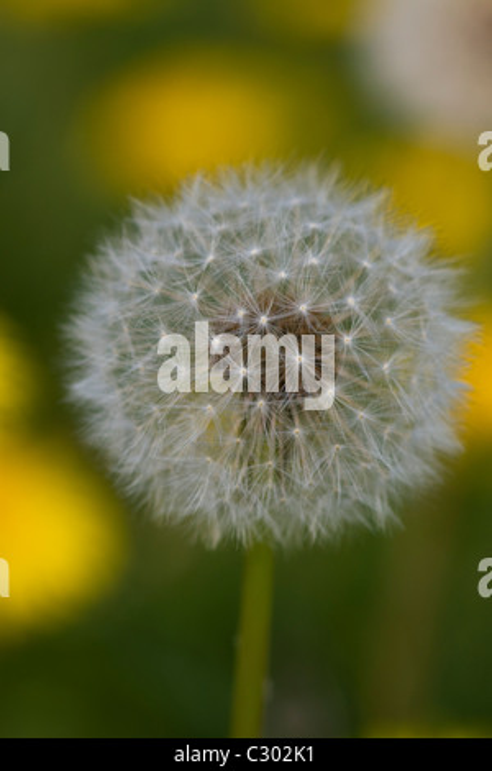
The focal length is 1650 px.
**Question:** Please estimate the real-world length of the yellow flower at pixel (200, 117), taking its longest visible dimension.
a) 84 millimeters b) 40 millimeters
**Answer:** b

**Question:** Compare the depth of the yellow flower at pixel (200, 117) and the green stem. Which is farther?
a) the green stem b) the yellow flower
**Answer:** b

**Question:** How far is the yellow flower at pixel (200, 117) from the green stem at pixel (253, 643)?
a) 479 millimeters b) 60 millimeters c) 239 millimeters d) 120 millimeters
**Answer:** d

